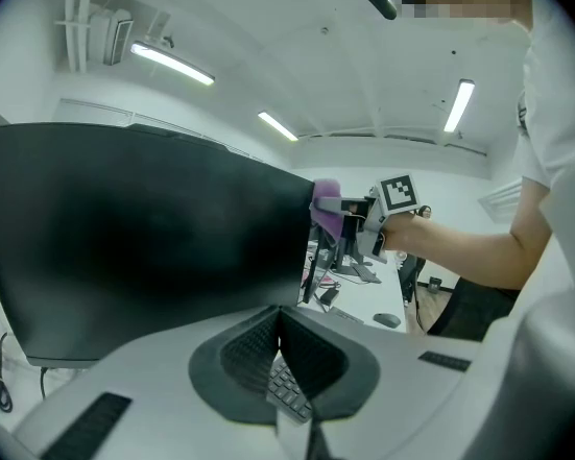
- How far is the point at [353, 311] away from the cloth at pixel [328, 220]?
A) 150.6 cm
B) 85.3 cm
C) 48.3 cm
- C)
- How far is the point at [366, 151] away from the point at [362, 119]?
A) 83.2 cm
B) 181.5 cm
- A)
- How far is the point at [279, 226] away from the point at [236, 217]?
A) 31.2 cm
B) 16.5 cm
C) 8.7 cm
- C)
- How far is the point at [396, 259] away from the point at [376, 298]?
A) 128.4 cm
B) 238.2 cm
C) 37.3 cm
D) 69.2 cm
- A)
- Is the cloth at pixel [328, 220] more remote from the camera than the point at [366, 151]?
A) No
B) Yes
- A)
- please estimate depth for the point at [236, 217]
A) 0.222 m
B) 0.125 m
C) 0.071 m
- A)
